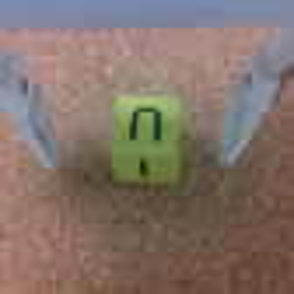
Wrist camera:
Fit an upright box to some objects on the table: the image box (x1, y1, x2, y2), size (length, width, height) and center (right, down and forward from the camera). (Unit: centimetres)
- yellow-green cube: [112, 94, 182, 182], [6.3, 3.3, 4.0], [0.2, -1.5, 20.3] cm

